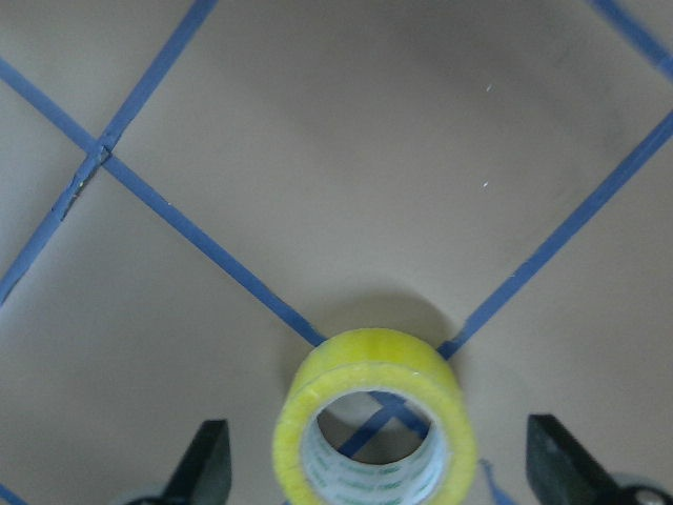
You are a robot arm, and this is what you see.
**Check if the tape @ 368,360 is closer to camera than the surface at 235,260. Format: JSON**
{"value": true}

